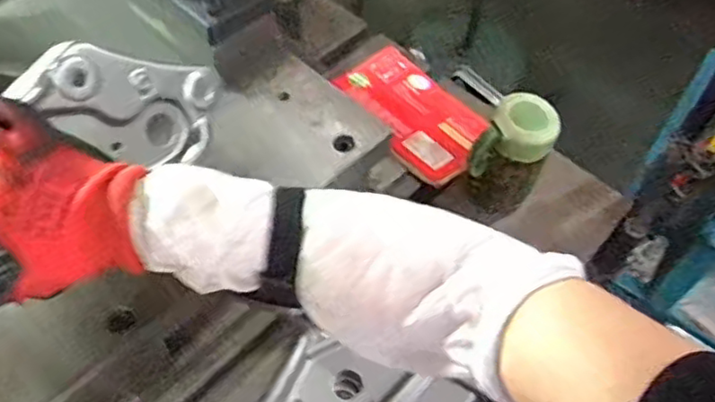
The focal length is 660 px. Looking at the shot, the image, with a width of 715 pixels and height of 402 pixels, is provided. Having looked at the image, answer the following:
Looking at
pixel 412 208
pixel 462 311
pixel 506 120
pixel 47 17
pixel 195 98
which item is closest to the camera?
pixel 462 311

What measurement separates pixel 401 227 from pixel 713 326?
816 mm

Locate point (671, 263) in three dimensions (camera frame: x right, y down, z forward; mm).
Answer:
(484, 96, 1015)

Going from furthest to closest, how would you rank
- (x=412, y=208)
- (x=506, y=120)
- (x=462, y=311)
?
1. (x=506, y=120)
2. (x=412, y=208)
3. (x=462, y=311)

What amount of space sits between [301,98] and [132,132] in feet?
0.632

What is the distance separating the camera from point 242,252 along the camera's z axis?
1.241ft

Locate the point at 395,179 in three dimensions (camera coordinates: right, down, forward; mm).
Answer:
(41, -23, 716)

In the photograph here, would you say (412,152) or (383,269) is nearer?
(383,269)

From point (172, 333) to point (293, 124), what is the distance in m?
0.217

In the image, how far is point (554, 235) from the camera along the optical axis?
2.555ft

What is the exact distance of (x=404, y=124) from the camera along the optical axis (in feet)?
2.632

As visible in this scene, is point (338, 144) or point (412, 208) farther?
point (338, 144)

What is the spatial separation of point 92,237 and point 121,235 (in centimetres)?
1.6

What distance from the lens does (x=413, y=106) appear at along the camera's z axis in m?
0.815

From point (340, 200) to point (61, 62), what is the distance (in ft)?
0.675

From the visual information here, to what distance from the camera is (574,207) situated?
2.551 feet

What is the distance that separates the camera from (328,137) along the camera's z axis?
0.612 m

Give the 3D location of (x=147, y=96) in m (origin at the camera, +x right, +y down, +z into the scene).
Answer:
(-0.153, -0.076, 0.481)

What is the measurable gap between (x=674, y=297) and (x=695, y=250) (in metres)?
0.079

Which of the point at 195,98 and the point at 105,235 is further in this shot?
the point at 195,98

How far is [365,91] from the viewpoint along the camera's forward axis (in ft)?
2.678

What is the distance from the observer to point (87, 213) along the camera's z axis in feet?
1.230

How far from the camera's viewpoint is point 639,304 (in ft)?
3.380
